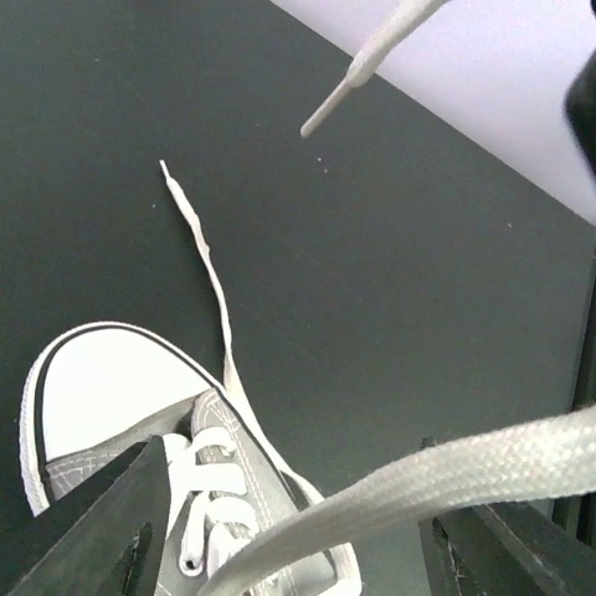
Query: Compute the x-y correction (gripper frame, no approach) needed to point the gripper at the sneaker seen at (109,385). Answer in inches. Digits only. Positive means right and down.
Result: [-2.9, 1.7]
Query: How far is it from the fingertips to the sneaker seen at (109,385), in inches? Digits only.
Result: 4.9
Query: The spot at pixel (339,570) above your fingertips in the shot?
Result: no
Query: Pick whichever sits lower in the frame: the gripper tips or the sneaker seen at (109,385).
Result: the gripper tips
